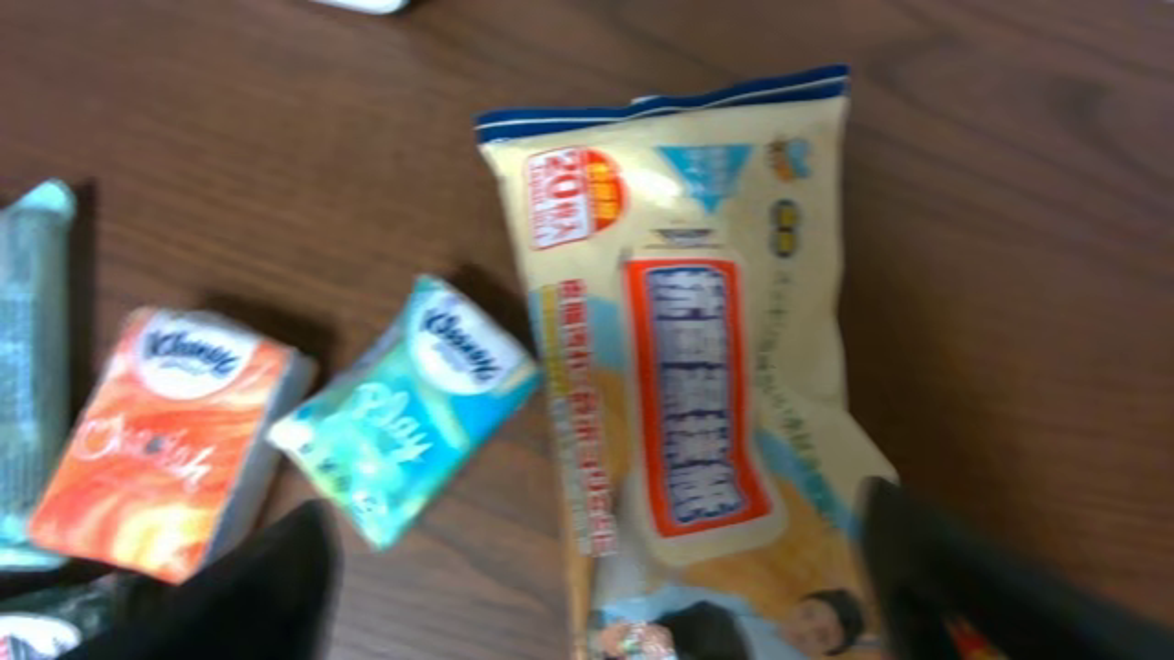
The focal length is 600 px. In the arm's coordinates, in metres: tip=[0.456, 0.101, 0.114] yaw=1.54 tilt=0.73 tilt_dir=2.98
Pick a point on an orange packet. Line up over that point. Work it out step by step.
Orange packet: at (153, 497)
Spot straight below the gripper: (542, 524)
Gap right in the picture ~ -0.113 m
Gap up in the picture ~ 0.008 m
Picture right, in the arm's axes = (cos(yaw), sin(yaw)) = (cos(1.54), sin(1.54)) = (0.031, 1.000)
Picture up, in the arm's axes = (-sin(yaw), cos(yaw)) = (-1.000, 0.031)
Move = gap right * picture right + gap up * picture up = -0.113 * (0.031, 1.000) + 0.008 * (-1.000, 0.031) = (-0.012, -0.113) m
Target = tip + move = (0.456, 0.101) + (-0.012, -0.113) = (0.444, -0.012) m
Distance to move = sqrt((-0.012)**2 + (-0.113)**2) = 0.114 m
Lined up already (within 0.02 m)? 0.114 >= 0.02, so no
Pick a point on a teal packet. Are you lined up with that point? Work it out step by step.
Teal packet: at (380, 439)
Spot straight below the gripper: (542, 524)
Gap right in the picture ~ -0.051 m
Gap up in the picture ~ 0.024 m
Picture right, in the arm's axes = (cos(yaw), sin(yaw)) = (cos(1.54), sin(1.54)) = (0.031, 1.000)
Picture up, in the arm's axes = (-sin(yaw), cos(yaw)) = (-1.000, 0.031)
Move = gap right * picture right + gap up * picture up = -0.051 * (0.031, 1.000) + 0.024 * (-1.000, 0.031) = (-0.026, -0.050) m
Target = tip + move = (0.456, 0.101) + (-0.026, -0.050) = (0.430, 0.051) m
Distance to move = sqrt((-0.026)**2 + (-0.050)**2) = 0.056 m
Lined up (within 0.02 m)? 0.056 >= 0.02, so no
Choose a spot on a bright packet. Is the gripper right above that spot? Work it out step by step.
Bright packet: at (39, 219)
Spot straight below the gripper: (542, 524)
Gap right in the picture ~ -0.173 m
Gap up in the picture ~ 0.097 m
Picture right, in the arm's axes = (cos(yaw), sin(yaw)) = (cos(1.54), sin(1.54)) = (0.031, 1.000)
Picture up, in the arm's axes = (-sin(yaw), cos(yaw)) = (-1.000, 0.031)
Move = gap right * picture right + gap up * picture up = -0.173 * (0.031, 1.000) + 0.097 * (-1.000, 0.031) = (-0.102, -0.170) m
Target = tip + move = (0.456, 0.101) + (-0.102, -0.170) = (0.354, -0.069) m
Distance to move = sqrt((-0.102)**2 + (-0.170)**2) = 0.198 m
Lined up (within 0.02 m)? 0.198 >= 0.02, so no
